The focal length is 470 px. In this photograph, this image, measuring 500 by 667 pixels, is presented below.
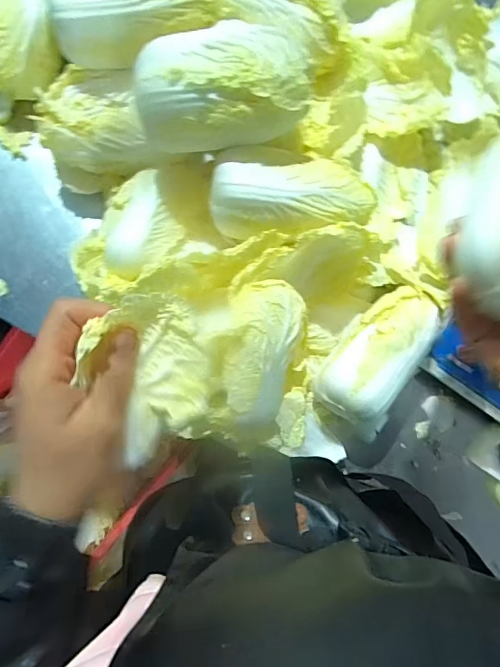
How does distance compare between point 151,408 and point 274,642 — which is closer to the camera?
point 274,642

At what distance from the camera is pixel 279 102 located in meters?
0.442

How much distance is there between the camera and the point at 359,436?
22.20 inches

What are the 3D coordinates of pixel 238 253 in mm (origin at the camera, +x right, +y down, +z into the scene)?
(-12, -85, 497)

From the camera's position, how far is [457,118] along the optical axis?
645 millimetres

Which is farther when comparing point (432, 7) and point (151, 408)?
point (432, 7)

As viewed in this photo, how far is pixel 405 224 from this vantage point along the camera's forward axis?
1.945 ft

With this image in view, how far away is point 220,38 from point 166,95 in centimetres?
7.6

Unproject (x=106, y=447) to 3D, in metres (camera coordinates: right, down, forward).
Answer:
(-0.073, 0.058, 0.238)

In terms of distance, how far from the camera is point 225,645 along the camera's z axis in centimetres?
17.7

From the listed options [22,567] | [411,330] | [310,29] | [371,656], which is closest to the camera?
[371,656]

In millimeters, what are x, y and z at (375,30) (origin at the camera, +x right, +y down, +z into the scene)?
(169, -408, 630)

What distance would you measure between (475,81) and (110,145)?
480 mm

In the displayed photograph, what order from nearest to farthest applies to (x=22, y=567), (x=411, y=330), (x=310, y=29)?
1. (x=22, y=567)
2. (x=411, y=330)
3. (x=310, y=29)

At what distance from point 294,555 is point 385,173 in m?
0.506

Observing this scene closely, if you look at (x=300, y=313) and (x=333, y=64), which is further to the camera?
(x=333, y=64)

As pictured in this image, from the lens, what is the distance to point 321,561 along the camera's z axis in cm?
23.9

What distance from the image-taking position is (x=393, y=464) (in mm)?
566

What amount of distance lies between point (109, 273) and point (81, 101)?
19.1 centimetres

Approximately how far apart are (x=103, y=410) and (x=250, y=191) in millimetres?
310

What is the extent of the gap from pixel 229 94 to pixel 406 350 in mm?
305

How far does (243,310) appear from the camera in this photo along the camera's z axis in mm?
481

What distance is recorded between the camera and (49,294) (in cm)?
58.7
